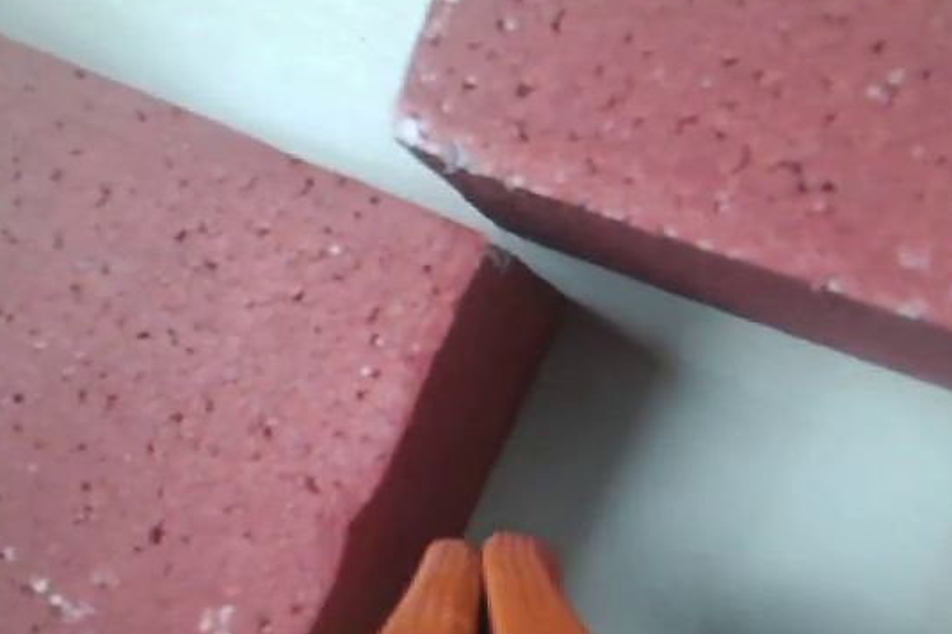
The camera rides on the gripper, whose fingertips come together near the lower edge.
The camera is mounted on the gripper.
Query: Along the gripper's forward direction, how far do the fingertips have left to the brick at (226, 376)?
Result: Counting only the direction the gripper points, the brick at (226, 376) is ahead of the jaw tips by 1.4 centimetres.
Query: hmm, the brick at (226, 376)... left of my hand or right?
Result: The brick at (226, 376) is positioned to the gripper's left.
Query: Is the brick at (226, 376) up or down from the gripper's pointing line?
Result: For pointing at the brick at (226, 376), the required vertical shift in the end effector's frame is up.
